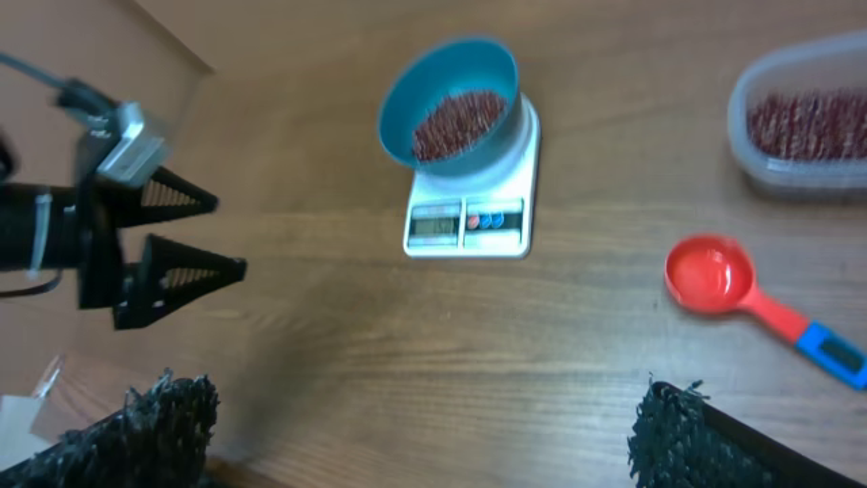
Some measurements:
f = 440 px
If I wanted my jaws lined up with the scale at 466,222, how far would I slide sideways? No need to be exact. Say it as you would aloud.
Right: four centimetres
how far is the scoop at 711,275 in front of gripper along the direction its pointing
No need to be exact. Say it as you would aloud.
Twenty-five centimetres
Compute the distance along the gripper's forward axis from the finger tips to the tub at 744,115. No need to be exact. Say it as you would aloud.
Twenty-nine centimetres
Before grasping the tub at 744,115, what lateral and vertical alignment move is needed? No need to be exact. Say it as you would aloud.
Right: twenty-five centimetres / up: two centimetres
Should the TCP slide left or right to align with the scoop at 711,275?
Right
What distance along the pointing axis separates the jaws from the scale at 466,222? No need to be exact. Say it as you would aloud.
Thirty-nine centimetres
